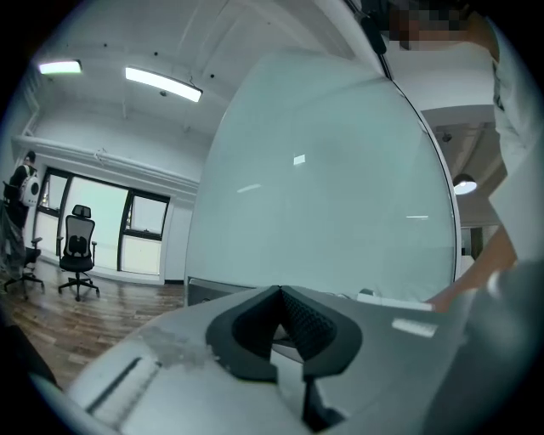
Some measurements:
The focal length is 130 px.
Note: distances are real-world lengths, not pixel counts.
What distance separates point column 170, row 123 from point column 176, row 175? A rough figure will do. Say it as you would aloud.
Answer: four feet
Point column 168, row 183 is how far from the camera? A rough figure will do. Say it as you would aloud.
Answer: six feet
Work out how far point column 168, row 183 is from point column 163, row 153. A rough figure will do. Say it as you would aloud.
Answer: two feet
